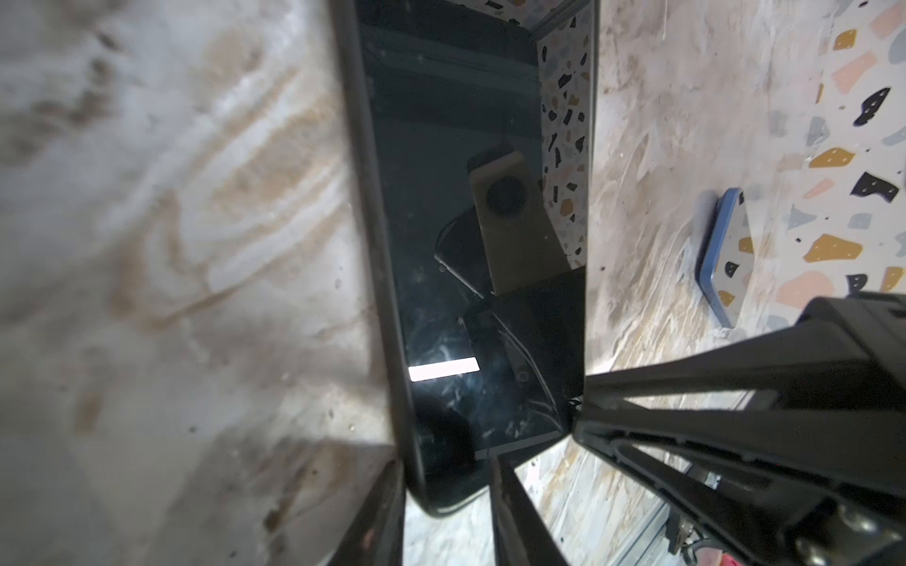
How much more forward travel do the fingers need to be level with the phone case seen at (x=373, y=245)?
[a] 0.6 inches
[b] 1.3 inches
a
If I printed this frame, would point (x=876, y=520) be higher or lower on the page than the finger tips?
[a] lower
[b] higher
a
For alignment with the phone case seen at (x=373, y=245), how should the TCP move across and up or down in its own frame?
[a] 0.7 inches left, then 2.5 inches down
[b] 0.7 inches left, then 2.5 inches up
b
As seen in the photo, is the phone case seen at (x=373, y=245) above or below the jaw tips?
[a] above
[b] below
a
